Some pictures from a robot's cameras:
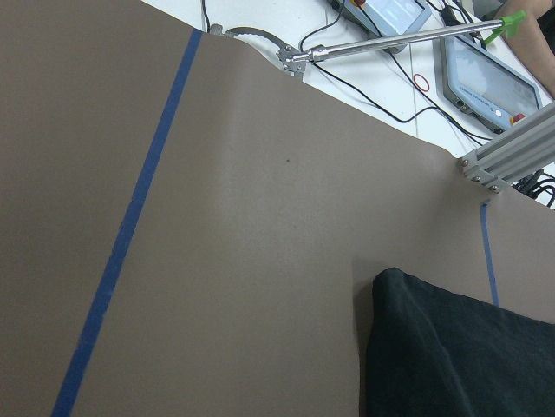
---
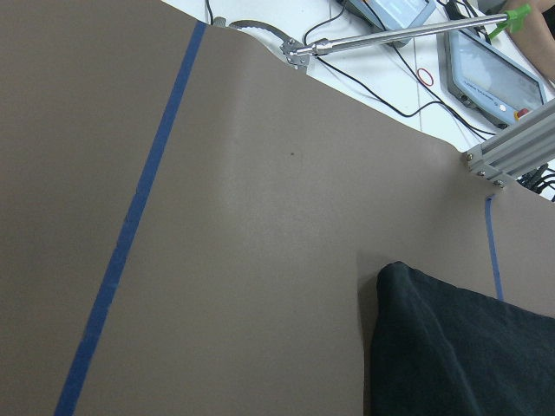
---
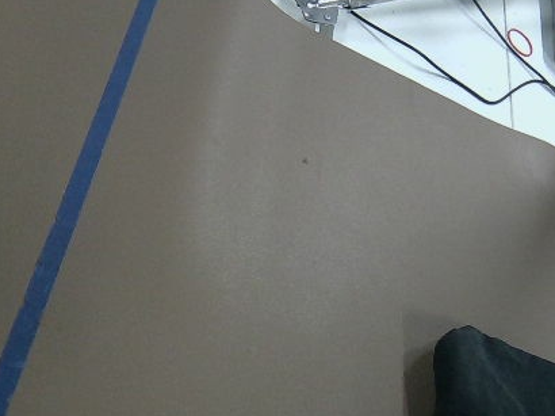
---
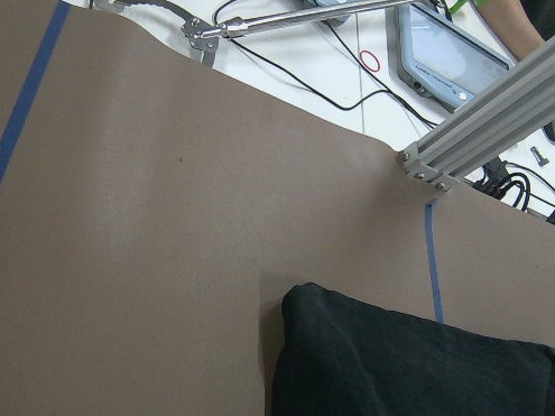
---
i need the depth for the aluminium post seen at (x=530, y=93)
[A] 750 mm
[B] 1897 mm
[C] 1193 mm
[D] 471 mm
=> D
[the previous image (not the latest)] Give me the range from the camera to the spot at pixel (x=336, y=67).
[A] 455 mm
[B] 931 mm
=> A
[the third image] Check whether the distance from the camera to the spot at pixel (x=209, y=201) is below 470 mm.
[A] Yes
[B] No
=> A
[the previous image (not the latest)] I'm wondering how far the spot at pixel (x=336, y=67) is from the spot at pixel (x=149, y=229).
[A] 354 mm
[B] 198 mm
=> B
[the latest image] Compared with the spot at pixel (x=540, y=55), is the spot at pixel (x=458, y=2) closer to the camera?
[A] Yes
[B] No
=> B
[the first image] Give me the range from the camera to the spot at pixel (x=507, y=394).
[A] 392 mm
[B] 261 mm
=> A
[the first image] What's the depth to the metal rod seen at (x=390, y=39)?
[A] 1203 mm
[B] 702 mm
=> B
